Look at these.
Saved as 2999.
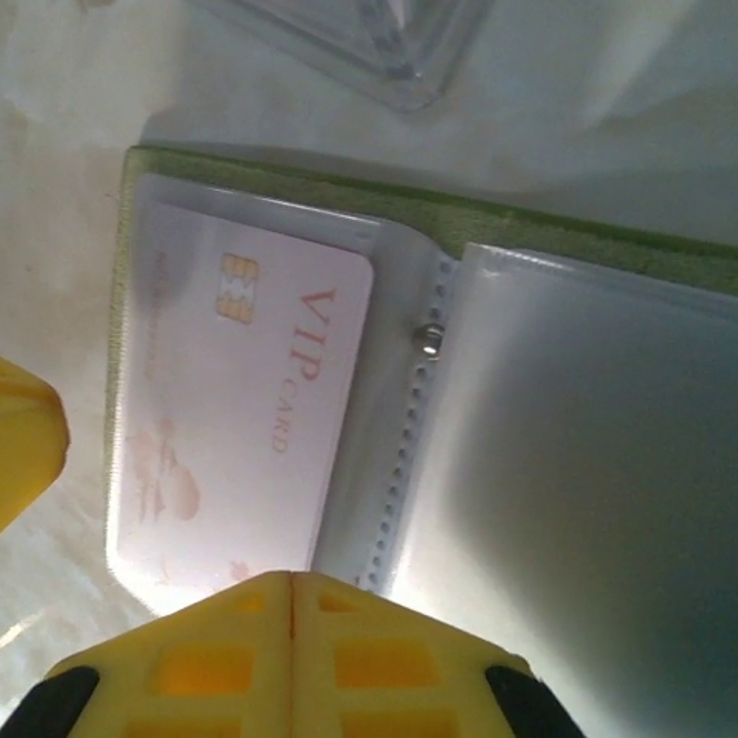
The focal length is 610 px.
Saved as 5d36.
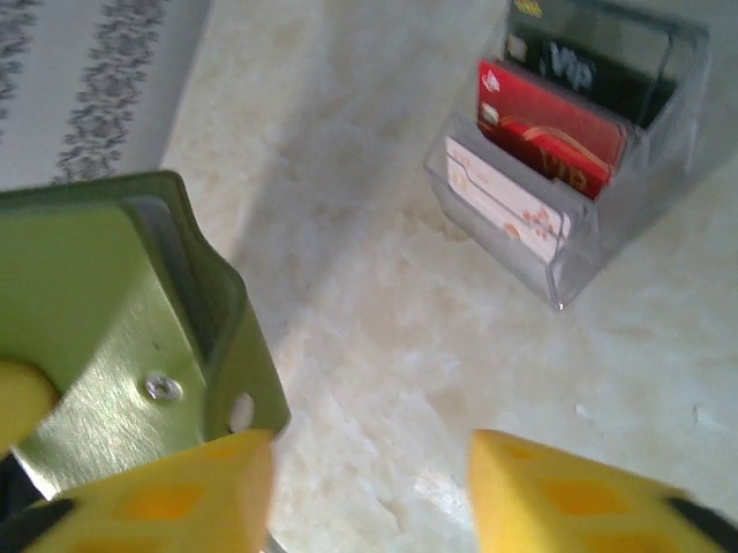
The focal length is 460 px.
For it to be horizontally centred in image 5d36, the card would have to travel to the left.
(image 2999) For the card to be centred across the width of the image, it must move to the right.
